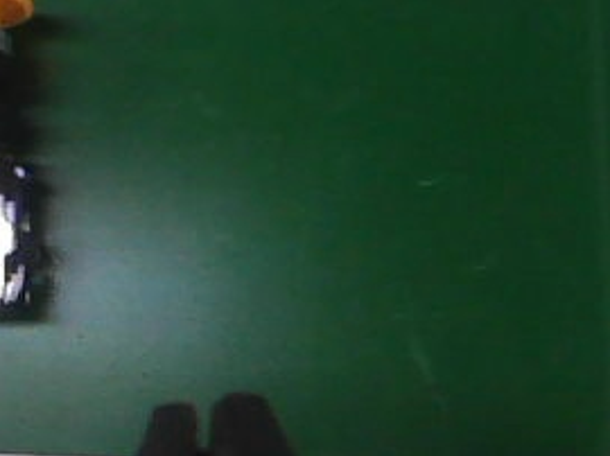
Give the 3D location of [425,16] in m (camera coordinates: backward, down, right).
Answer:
(-0.279, -0.053, 0.030)

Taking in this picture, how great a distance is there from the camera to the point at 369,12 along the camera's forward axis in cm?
27.9

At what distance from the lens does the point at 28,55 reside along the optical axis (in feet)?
0.889

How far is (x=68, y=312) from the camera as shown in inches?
10.25

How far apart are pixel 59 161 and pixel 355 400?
0.298 ft

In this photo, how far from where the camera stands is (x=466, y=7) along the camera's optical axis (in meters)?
0.280

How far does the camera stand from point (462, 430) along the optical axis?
26.1cm

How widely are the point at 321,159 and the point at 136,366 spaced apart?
6.7 centimetres

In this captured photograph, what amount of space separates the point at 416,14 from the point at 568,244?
0.067m

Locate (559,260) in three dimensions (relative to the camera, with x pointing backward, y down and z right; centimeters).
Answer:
(-27.0, 0.8, 6.0)

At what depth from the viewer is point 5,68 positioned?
25.9 centimetres

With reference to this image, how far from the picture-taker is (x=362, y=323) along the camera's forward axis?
0.265 m

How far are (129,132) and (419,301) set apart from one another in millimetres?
81

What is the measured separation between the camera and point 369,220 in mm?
269

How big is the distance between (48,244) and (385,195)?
3.23 inches

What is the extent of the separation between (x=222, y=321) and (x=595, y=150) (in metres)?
0.099

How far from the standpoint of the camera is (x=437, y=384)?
263 millimetres

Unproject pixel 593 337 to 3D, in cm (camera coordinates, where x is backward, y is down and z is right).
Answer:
(-26.7, 2.5, 6.6)
